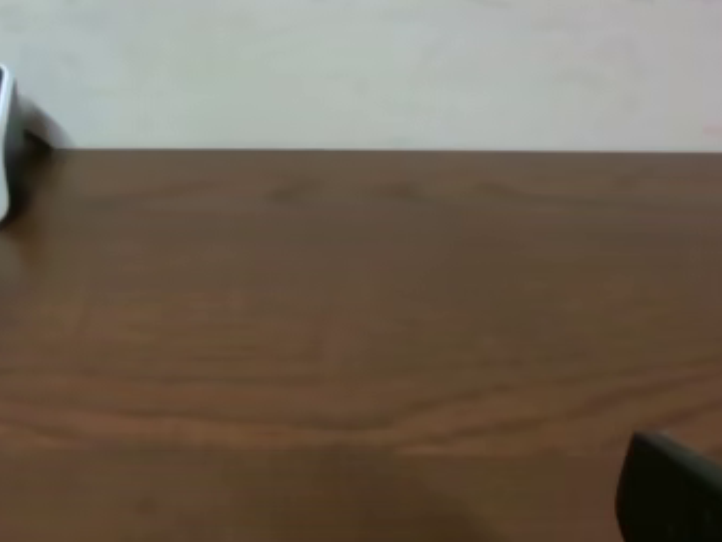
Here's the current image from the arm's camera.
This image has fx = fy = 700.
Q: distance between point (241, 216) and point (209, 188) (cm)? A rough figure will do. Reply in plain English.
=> The distance of point (241, 216) from point (209, 188) is about 5 cm.
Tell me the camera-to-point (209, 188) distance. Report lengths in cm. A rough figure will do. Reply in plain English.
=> Looking through the camera, point (209, 188) is about 54 cm away.
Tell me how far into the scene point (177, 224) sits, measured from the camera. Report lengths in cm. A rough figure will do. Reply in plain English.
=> Along the camera's viewing axis, point (177, 224) is 49 cm out.
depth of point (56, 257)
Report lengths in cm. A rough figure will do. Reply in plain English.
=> From the lens, point (56, 257) is about 44 cm away.
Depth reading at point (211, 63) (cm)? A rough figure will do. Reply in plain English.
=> Point (211, 63) is at a depth of 56 cm.
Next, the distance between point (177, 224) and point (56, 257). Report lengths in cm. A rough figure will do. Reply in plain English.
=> distance from point (177, 224) to point (56, 257) is roughly 9 cm
